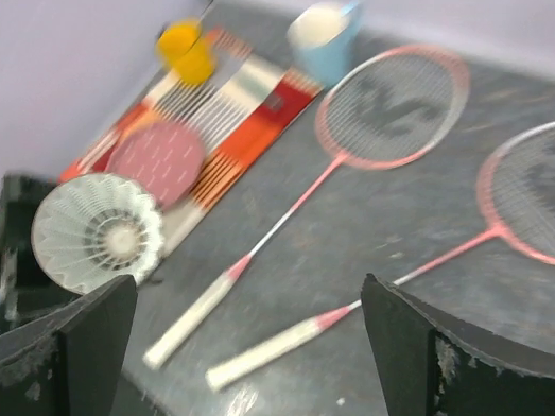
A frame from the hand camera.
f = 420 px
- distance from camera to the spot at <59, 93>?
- Depth: 31.0 in.
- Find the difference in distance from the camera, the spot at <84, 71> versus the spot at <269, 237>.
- The gap is 7.1 in.
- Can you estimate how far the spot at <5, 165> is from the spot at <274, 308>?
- Close to 23.1 in.
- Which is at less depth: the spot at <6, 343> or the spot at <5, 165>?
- The spot at <6, 343> is closer.
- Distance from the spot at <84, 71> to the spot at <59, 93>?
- It's about 2.6 in.
